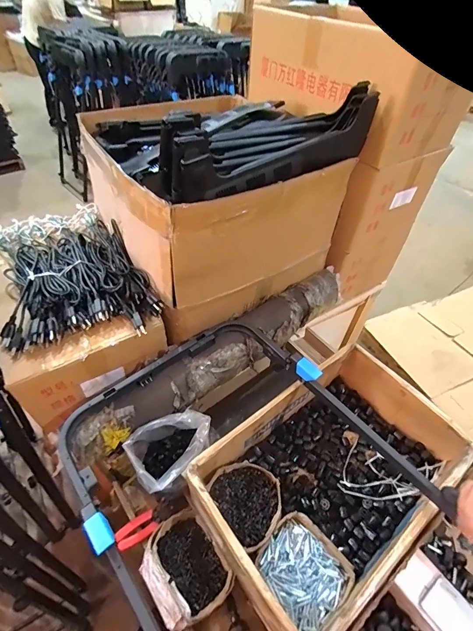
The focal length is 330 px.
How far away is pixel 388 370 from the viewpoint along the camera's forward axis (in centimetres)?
82.9

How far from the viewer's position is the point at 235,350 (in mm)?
828

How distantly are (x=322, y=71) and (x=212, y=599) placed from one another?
1.206m

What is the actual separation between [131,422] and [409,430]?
26.64 inches

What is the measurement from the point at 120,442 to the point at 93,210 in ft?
2.349

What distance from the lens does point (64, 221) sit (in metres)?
1.023

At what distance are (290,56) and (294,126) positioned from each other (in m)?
0.301

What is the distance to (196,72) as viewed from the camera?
2400 mm

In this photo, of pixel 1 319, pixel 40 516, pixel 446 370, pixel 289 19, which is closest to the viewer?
pixel 1 319

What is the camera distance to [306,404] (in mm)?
914

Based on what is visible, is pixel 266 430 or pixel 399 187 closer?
pixel 266 430

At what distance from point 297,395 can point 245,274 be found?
327 mm

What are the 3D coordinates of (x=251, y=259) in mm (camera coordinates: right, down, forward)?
(36, -134, 798)

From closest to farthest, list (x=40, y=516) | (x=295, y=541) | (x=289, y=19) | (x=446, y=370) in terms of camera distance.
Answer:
(x=295, y=541)
(x=289, y=19)
(x=40, y=516)
(x=446, y=370)

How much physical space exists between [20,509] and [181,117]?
1541mm

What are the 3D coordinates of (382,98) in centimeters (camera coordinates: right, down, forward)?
(32.2, -47.8, 73.6)

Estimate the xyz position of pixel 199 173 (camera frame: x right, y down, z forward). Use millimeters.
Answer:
(-65, -245, 577)

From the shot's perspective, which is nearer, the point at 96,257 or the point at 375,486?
the point at 375,486

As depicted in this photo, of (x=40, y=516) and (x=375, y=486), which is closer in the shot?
(x=375, y=486)

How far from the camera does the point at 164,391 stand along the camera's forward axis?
76.0cm

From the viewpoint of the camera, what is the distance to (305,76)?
0.873 metres

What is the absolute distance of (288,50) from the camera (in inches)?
34.36

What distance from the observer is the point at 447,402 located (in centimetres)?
163.8
